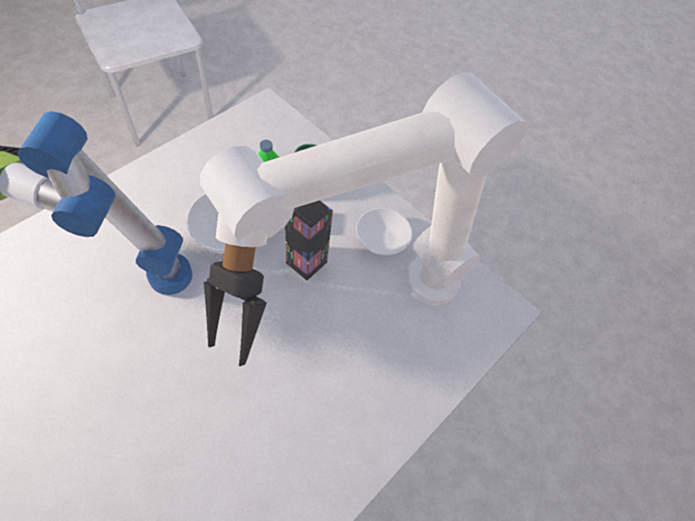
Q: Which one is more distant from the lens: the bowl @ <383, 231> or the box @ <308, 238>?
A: The bowl
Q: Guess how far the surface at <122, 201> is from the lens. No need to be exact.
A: Roughly 94 centimetres
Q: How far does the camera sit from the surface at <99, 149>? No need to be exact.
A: Roughly 242 centimetres
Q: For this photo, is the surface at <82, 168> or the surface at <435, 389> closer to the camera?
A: The surface at <82, 168>
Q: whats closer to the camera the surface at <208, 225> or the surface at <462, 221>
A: The surface at <462, 221>
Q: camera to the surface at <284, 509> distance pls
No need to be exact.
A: Roughly 95 centimetres
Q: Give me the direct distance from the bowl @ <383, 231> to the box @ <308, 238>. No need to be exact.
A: Roughly 30 centimetres
